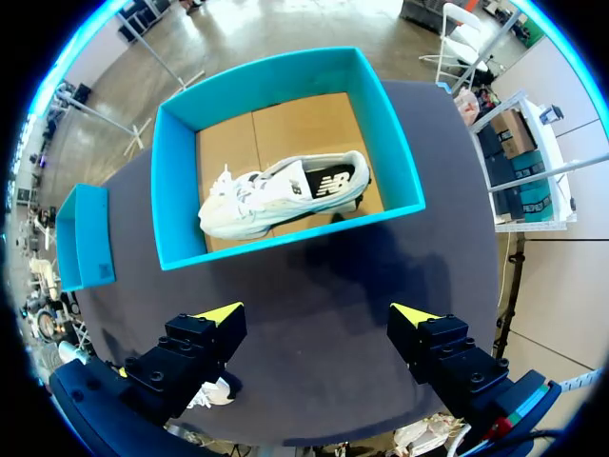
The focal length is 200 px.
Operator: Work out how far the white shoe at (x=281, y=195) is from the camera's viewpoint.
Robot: The camera is 252 mm from the white shoe at (x=281, y=195).
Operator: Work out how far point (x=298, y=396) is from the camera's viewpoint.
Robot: The camera is 361 mm from point (x=298, y=396).
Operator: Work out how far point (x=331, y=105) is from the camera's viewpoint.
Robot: The camera is 360 mm from point (x=331, y=105).
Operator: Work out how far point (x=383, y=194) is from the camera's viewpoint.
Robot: The camera is 337 mm from point (x=383, y=194).
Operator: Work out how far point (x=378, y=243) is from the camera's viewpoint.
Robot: The camera is 363 mm from point (x=378, y=243).
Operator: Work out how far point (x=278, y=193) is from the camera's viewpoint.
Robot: The camera is 253 mm from point (x=278, y=193).
